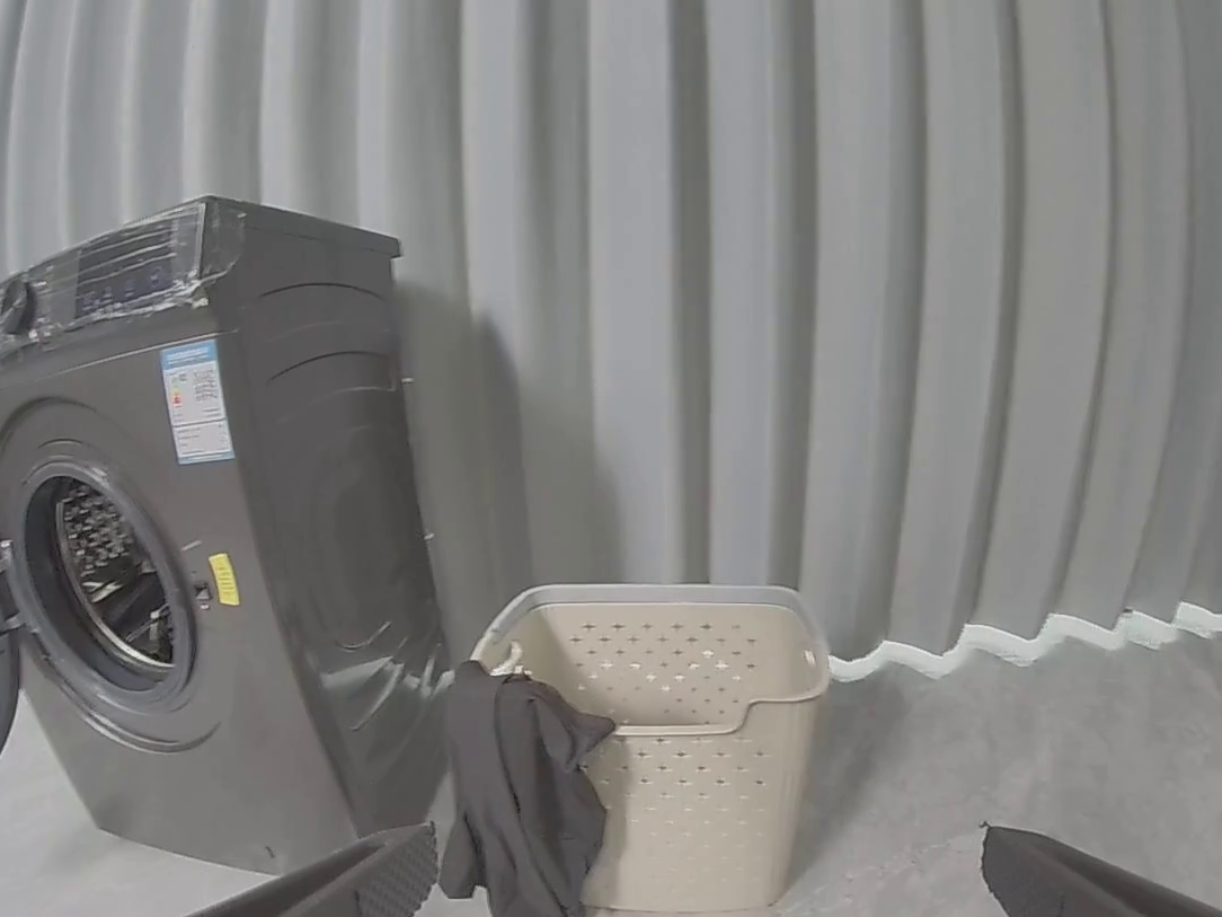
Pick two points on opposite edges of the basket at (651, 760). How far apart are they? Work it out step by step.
Physical size ≈ 42.9 cm
Edge pixels: (648, 911), (655, 586)
Size in pixels = sqrt((655 - 648)^2 + (911 - 586)^2) = 325 px
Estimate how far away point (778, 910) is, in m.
0.683
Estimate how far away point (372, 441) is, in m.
0.723
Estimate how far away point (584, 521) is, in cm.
111.3
